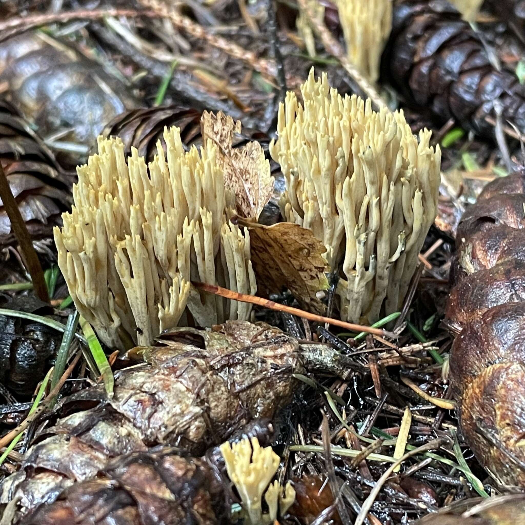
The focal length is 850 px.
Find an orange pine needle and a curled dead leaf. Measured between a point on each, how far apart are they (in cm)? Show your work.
Orange pine needle: pixel (288, 309), depth ≈ 17.5 cm
Curled dead leaf: pixel (239, 165), depth ≈ 18.1 cm
Offset across the image ≈ 3.2 cm
Depth offset = 18.1 - 17.5 = 0.6 cm
Straight-line distance = √(offset across the image² + depth offset²) = √(3.2² + 0.6²) = 3.3 cm
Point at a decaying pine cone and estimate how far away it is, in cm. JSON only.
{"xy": [168, 116], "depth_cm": 20.4}
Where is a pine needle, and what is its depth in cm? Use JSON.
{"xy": [341, 452], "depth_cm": 16.0}
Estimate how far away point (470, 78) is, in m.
0.255
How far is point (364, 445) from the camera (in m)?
0.163
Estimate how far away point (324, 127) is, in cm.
16.7
